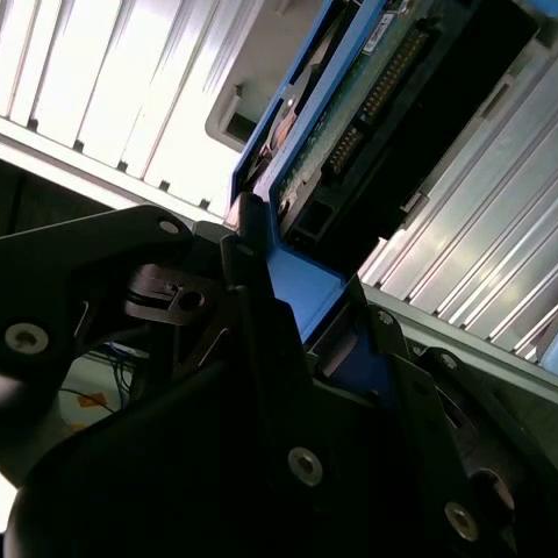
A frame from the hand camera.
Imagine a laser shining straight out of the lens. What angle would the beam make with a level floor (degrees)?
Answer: 59
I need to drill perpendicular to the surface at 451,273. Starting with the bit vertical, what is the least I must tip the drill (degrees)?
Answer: 0
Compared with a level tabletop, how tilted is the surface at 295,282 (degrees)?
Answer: 7
